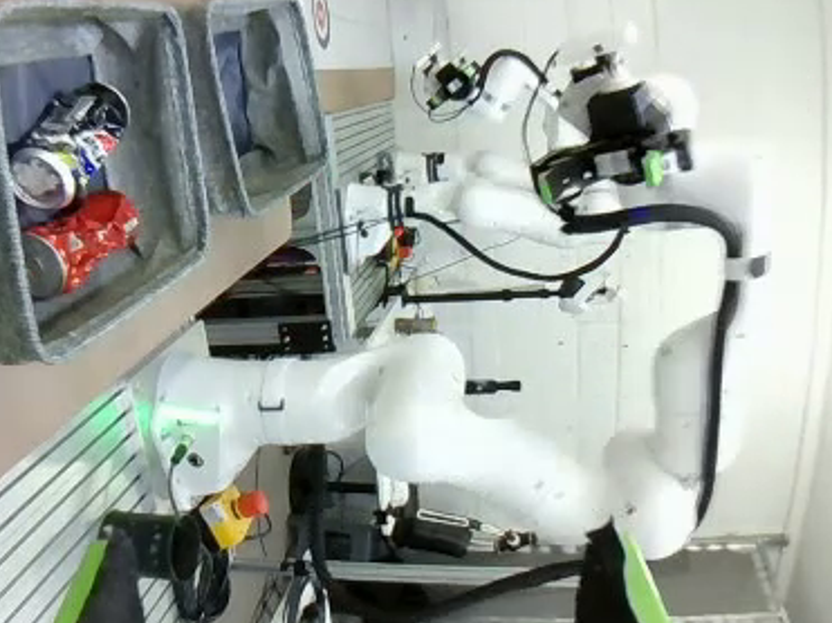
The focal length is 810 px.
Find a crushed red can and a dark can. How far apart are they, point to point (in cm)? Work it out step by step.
Crushed red can: at (63, 249), depth ≈ 53.5 cm
Dark can: at (84, 122), depth ≈ 57.4 cm
Difference across the image ≈ 10.1 cm
Depth difference = 57.4 - 53.5 = 3.9 cm
Total distance = √(difference across the image² + depth difference²) = √(10.1² + 3.9²) = 10.8 cm
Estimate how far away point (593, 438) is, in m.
4.054
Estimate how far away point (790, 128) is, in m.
3.281
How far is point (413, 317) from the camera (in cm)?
267.0
